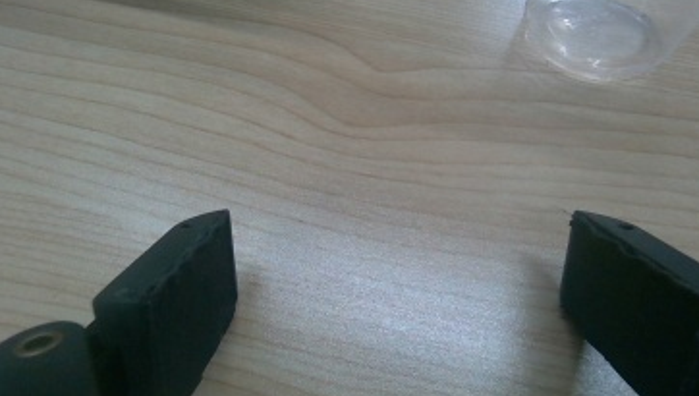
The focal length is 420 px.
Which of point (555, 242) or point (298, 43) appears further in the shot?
point (298, 43)

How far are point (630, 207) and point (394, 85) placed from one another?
78 millimetres

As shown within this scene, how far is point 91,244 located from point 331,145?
70mm

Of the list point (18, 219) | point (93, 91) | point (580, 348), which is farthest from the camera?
point (93, 91)

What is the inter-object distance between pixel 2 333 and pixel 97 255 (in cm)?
2.6

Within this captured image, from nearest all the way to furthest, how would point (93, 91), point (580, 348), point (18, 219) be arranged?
point (580, 348) → point (18, 219) → point (93, 91)

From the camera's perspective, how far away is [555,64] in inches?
5.53

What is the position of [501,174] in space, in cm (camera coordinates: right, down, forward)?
(4.3, -0.7, 11.9)

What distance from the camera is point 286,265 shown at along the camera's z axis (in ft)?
0.353

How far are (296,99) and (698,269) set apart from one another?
0.110m

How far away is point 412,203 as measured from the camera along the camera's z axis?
11.5cm

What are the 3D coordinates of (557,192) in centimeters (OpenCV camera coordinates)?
(5.8, -0.2, 11.6)

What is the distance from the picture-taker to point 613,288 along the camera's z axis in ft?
0.239

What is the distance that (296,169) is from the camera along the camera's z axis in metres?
0.122

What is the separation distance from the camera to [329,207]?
0.379 feet

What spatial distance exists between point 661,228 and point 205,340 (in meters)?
0.116

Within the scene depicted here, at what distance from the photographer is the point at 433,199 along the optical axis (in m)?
0.116

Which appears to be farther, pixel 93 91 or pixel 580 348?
pixel 93 91

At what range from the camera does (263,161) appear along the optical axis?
124 mm

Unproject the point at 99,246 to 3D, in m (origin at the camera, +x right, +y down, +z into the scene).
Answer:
(-0.066, 0.013, 0.112)

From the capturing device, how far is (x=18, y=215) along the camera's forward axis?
0.118 metres

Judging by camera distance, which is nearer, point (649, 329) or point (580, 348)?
point (649, 329)

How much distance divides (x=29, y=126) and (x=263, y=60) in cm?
7.5
